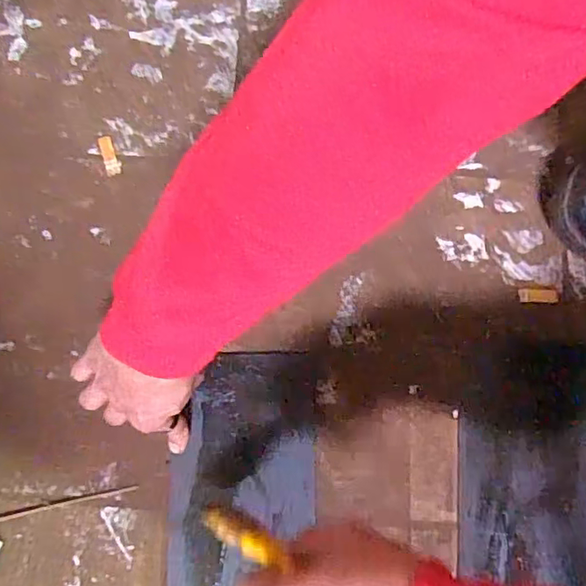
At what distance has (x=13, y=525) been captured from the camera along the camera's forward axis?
0.457m

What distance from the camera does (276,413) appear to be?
471 mm

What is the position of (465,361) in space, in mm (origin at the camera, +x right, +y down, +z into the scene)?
(148, 59, 477)

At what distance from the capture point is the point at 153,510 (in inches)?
18.12

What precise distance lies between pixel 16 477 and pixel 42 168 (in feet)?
0.896

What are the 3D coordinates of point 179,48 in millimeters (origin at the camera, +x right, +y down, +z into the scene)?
(-109, -234, 532)

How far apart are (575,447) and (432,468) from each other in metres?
0.122

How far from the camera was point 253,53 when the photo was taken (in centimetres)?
53.5

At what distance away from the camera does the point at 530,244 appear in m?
0.493

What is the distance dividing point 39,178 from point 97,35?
0.151m

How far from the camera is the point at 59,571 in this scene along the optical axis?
0.451 m

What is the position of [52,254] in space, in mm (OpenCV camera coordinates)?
(-216, -34, 499)

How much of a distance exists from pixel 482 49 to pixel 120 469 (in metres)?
0.412

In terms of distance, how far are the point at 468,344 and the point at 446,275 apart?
0.062 metres

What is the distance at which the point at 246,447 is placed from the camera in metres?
0.465

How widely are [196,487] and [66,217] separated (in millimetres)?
266

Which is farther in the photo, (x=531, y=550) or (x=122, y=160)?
(x=122, y=160)

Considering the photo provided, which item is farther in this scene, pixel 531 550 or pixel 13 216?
pixel 13 216

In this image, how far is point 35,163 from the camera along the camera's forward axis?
51.3 cm

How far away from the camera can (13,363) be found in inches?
19.01
